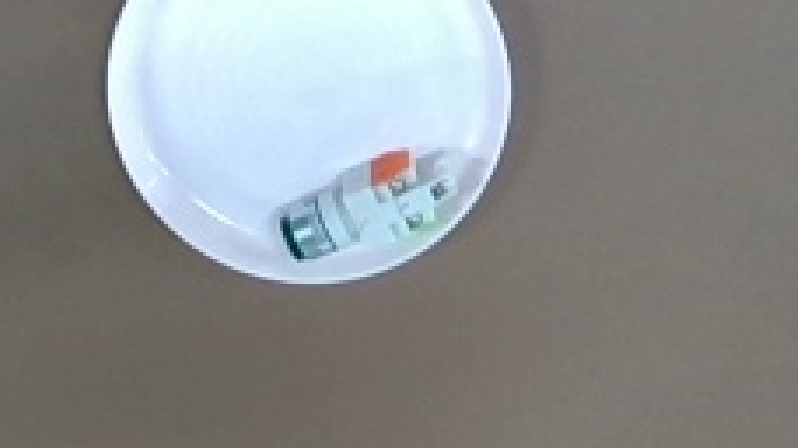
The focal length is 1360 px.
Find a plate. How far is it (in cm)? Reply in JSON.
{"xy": [306, 40], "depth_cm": 63.1}
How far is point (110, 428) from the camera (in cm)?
68.5
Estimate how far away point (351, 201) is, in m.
0.623
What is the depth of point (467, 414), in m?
0.684
